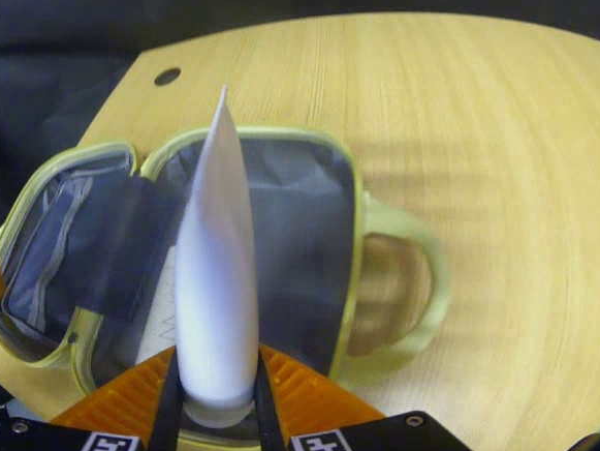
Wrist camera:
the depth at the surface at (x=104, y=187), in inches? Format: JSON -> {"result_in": 14.6}
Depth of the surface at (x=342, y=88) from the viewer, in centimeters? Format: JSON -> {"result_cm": 43.5}
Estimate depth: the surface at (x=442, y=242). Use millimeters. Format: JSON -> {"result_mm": 317}
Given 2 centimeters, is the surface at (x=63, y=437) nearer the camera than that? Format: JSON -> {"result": false}
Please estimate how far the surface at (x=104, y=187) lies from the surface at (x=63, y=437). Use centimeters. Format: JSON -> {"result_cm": 38.9}
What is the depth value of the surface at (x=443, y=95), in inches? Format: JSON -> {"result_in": 15.6}
